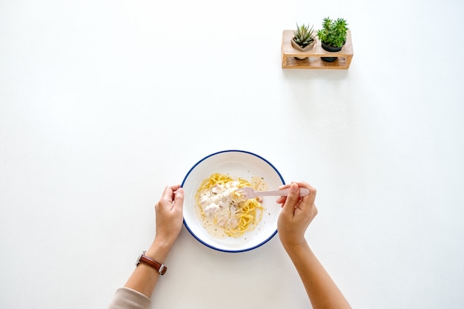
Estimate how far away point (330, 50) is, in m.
1.176
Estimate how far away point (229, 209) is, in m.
1.045
